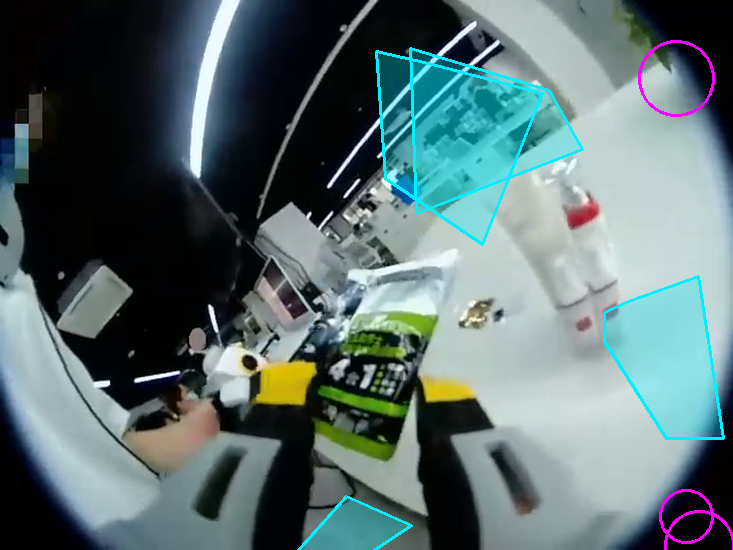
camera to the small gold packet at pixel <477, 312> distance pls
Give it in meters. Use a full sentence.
In this image, the depth of the small gold packet at pixel <477, 312> is roughly 0.4 m.
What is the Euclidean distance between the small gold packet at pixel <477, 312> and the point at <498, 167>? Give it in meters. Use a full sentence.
Measured point to point, the small gold packet at pixel <477, 312> and the point at <498, 167> are 2.2 m apart.
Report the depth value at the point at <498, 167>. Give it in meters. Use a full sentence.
The z-distance from the camera to the point at <498, 167> is 1.9 m.
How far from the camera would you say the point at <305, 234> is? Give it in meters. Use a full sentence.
The camera is separated from the point at <305, 234> by 5.0 m.
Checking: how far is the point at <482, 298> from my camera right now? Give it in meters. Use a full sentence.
The camera sees the point at <482, 298> at a depth of 0.4 m.
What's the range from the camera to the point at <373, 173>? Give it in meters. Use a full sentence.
The distance between the lens and the point at <373, 173> is 5.5 m.
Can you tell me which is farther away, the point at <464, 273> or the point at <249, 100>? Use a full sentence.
Of the pair the point at <464, 273> and the point at <249, 100>, the one farther out is the point at <249, 100>.
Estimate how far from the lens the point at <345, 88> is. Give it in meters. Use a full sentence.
The photo places the point at <345, 88> at a depth of 2.9 m.
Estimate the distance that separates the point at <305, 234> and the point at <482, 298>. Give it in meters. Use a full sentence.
The real-world distance between the point at <305, 234> and the point at <482, 298> is approximately 4.9 m.
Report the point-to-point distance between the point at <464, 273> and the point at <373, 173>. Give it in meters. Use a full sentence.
A straight line from the point at <464, 273> to the point at <373, 173> would be 5.5 m long.
